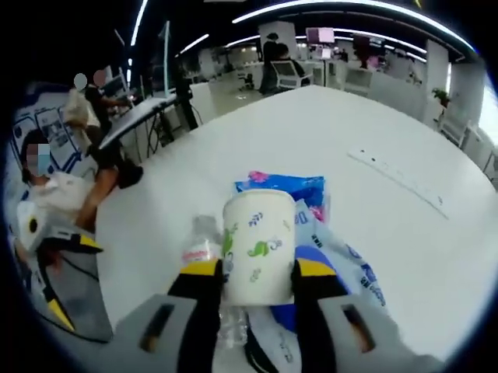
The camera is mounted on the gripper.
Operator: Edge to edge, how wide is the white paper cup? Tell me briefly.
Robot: Just about 2.0 inches.
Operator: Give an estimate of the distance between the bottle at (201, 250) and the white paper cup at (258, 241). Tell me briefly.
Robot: Around 3.3 inches, point to point.
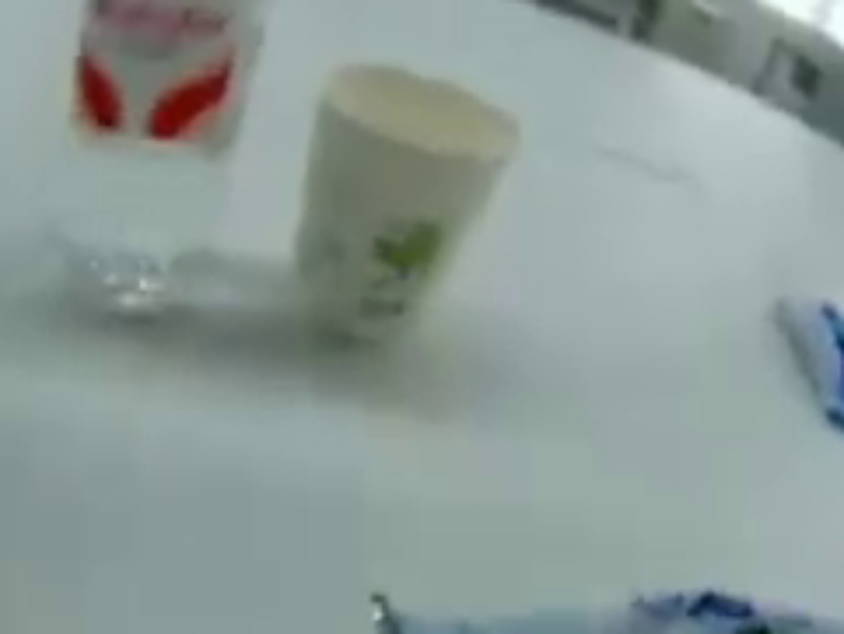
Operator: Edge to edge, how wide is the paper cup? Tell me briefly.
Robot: Just about 2.1 inches.
